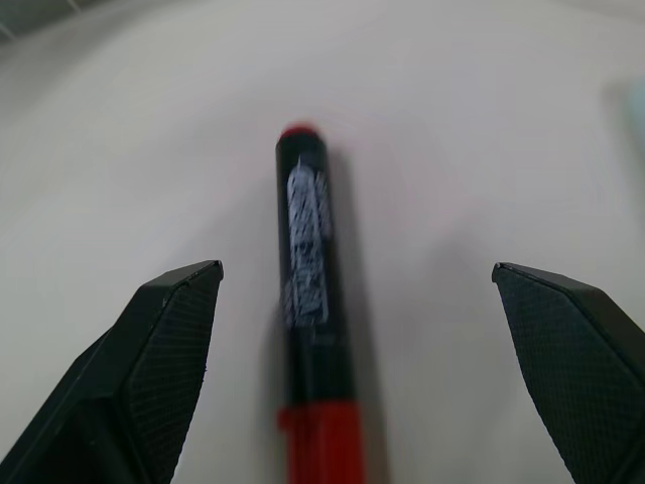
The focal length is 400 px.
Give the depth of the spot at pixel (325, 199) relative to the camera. 12.9 centimeters
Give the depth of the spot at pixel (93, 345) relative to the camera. 6.3 centimeters
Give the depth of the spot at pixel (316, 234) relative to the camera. 12.1 centimeters
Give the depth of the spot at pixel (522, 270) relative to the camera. 8.8 centimeters
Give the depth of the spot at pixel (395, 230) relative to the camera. 13.0 centimeters
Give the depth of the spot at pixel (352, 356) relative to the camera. 11.3 centimeters
